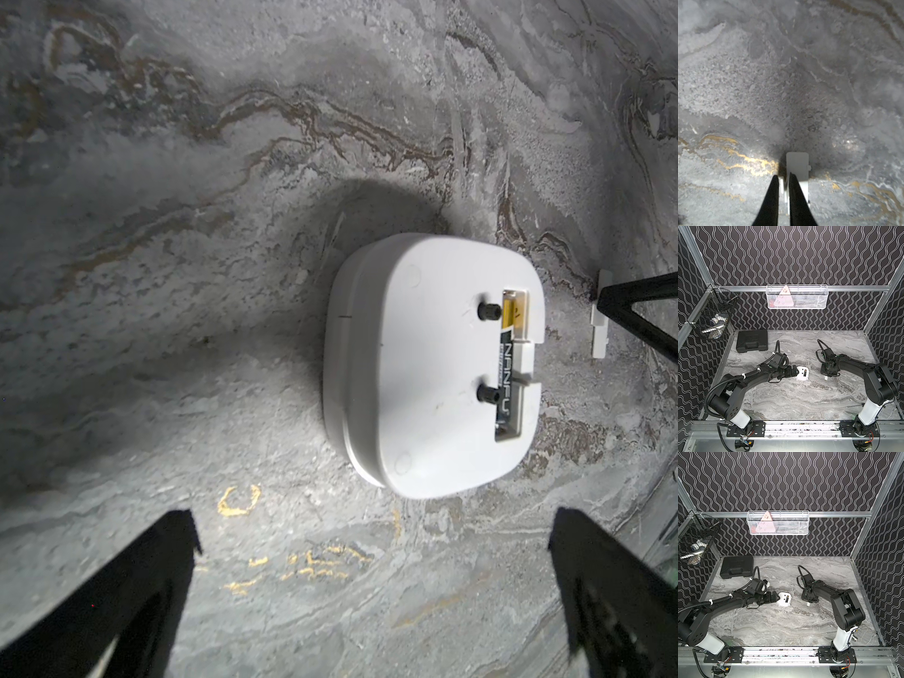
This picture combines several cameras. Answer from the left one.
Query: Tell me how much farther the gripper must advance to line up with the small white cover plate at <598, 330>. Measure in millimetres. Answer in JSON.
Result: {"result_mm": 170}
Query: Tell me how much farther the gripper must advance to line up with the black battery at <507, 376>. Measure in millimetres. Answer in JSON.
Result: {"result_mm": 67}
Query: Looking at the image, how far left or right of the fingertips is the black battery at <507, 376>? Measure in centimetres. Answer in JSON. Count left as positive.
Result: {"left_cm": -5.4}
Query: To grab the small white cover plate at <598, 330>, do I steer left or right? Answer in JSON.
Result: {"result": "right"}
